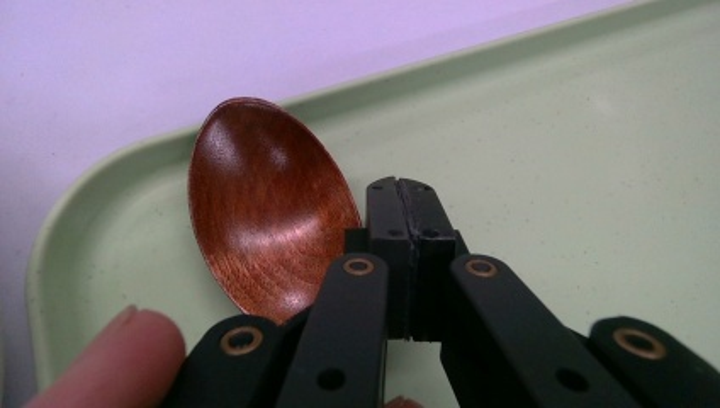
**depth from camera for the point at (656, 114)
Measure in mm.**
Approximately 145 mm.

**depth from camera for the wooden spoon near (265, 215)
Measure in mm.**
Approximately 104 mm.

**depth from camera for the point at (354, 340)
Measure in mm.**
Approximately 54 mm.

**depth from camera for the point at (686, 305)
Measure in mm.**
Approximately 115 mm.

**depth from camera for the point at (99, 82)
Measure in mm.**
Approximately 130 mm.

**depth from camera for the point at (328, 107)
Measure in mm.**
Approximately 122 mm.

